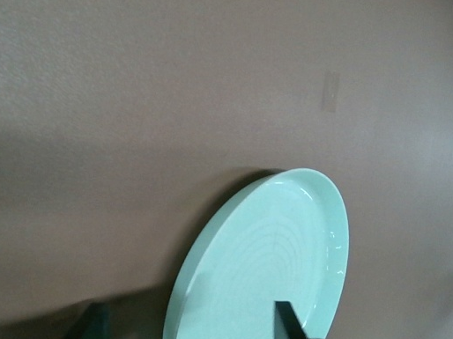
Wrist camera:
Measured sideways from the fingers, the position of the mint-green plate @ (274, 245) is 5.3 cm right.
The forward offset of the mint-green plate from the gripper's fingertips along the gripper's pointing direction is 7.2 cm.
